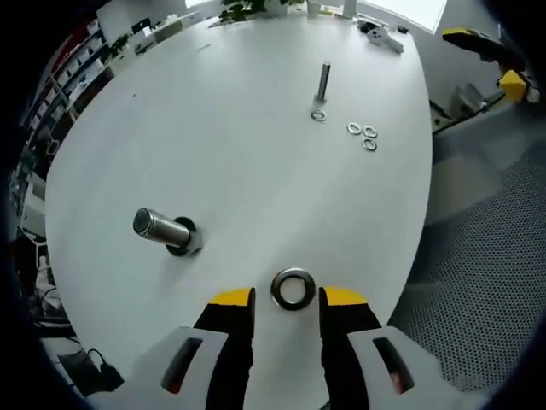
Estimate the extra distance from the camera to the point at (381, 112) compared with the point at (217, 183). Measure in cm. Reply in plain English.
Answer: The point at (381, 112) is farther by 4.0 cm.
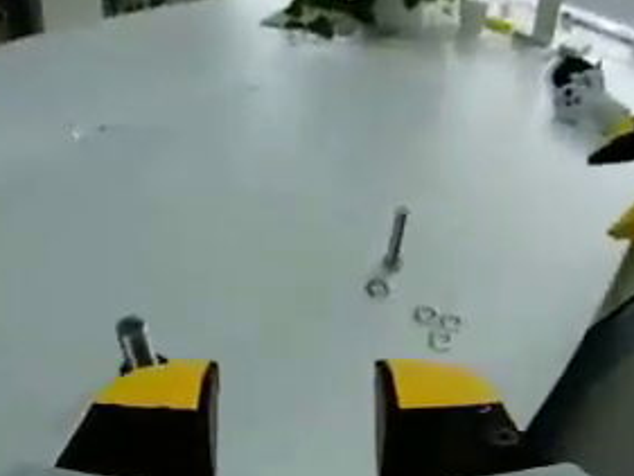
Estimate the extra distance from the camera to the point at (459, 143) compared with the point at (131, 283). Measure in cm. Reply in plain English.
Answer: The point at (459, 143) is farther by 22.7 cm.
